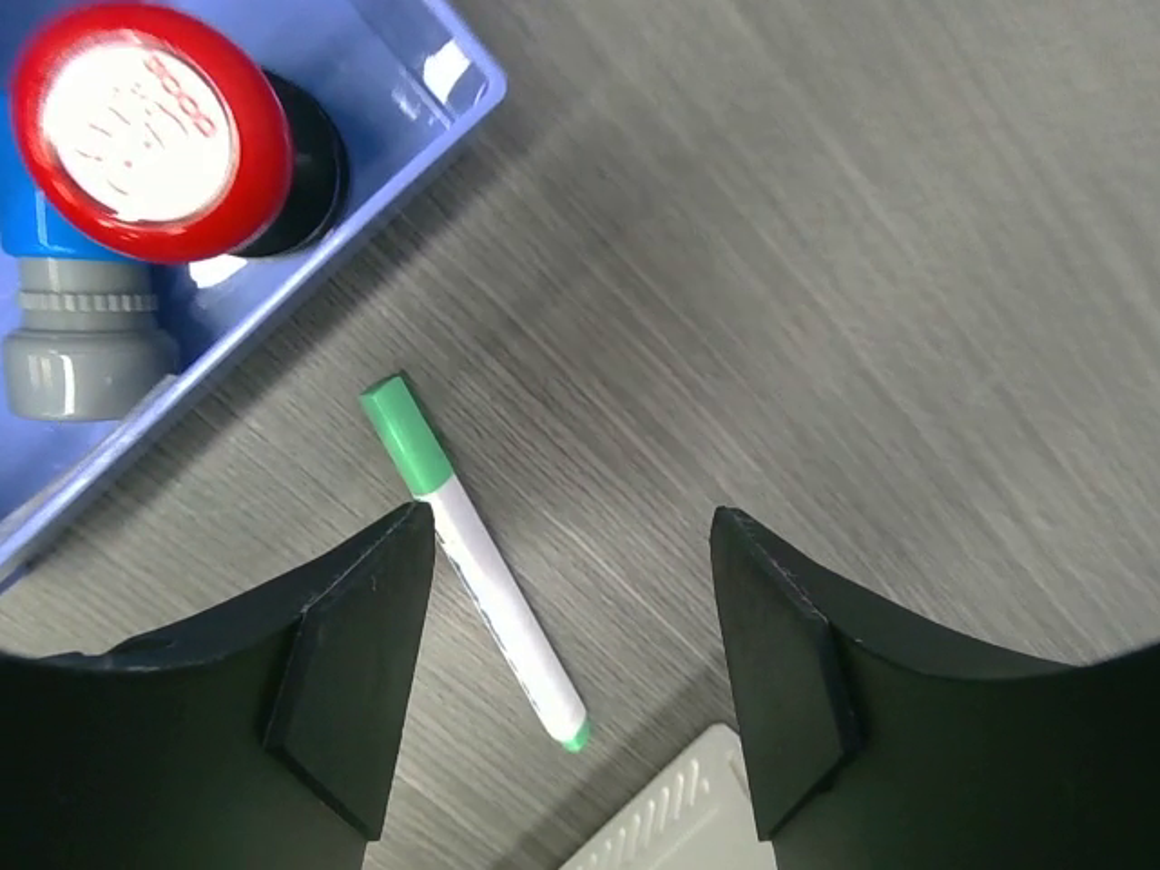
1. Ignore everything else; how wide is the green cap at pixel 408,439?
1.2 centimetres.
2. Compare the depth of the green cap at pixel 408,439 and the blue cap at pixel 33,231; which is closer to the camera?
The blue cap.
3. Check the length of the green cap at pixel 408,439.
3.2 centimetres.
